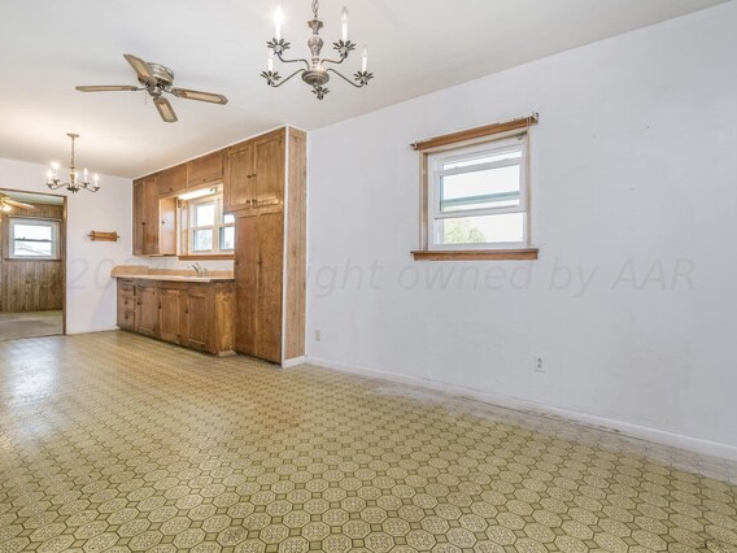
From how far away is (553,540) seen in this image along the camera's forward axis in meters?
1.57

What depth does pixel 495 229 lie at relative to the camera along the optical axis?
3267 mm

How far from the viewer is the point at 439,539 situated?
1.57 meters

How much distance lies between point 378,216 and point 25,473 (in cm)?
319

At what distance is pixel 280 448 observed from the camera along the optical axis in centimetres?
233

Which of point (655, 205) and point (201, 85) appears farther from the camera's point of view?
point (201, 85)

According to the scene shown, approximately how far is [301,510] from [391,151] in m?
3.16

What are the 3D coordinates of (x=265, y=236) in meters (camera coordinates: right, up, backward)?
(-1.21, 0.47, -4.45)

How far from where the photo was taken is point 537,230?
2.98 metres

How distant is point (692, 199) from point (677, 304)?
0.67 metres

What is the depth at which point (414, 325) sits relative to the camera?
364 cm

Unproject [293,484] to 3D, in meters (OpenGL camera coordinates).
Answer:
(-0.38, -1.06, -1.94)

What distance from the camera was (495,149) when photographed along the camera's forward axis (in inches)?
127

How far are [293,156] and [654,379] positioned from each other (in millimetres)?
3878

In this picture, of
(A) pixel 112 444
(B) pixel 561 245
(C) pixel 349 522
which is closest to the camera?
(C) pixel 349 522

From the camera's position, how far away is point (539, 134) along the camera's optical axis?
117 inches

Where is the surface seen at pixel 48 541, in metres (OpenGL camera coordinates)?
(-1.28, -1.06, -1.50)

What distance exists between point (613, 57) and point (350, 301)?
9.77 ft

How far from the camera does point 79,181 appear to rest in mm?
6152

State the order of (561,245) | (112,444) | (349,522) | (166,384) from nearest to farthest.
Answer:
(349,522)
(112,444)
(561,245)
(166,384)

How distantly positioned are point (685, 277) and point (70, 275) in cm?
784

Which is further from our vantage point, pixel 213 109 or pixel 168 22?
pixel 213 109

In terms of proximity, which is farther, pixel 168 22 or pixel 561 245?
pixel 561 245
